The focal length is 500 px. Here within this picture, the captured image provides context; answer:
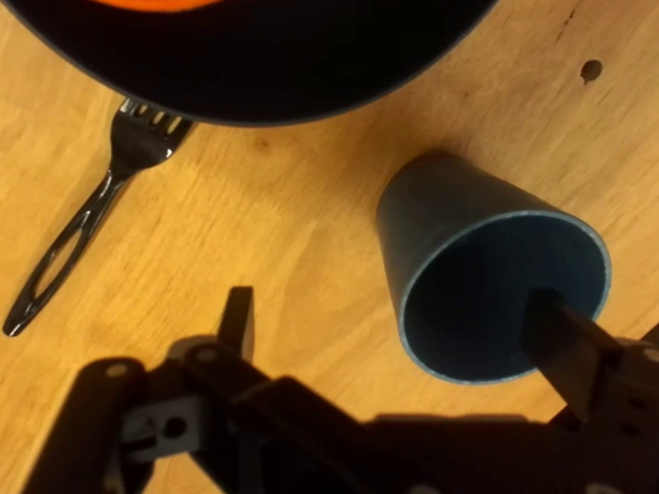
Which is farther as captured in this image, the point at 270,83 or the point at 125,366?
the point at 270,83

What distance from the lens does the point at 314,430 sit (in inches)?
3.30

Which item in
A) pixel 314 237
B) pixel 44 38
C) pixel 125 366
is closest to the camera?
pixel 125 366

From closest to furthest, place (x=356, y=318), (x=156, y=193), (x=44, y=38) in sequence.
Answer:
1. (x=44, y=38)
2. (x=156, y=193)
3. (x=356, y=318)

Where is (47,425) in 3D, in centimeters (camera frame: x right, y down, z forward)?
(-17.0, 10.7, 29.1)

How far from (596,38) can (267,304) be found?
0.197 meters

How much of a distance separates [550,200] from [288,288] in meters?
0.142

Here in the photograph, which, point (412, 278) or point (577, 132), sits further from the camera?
point (577, 132)

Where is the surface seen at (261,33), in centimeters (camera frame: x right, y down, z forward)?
(-2.7, -8.5, 20.0)

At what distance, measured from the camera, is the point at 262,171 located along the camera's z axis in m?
0.234

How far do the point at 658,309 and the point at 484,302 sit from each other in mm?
152

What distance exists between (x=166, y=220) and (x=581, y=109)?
0.202m

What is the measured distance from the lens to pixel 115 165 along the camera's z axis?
0.214 metres

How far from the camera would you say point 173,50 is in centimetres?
17.7

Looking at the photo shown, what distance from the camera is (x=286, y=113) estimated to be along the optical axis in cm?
15.9

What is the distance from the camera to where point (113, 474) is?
0.078 meters

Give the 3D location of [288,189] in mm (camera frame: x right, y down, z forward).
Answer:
(-20, -27, 240)

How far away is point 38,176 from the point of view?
8.60 inches

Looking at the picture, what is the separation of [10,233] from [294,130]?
14.3cm

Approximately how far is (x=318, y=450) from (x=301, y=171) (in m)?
0.172

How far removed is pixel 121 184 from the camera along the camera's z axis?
0.219m

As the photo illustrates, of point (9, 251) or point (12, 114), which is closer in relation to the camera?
point (12, 114)

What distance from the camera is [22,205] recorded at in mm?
223
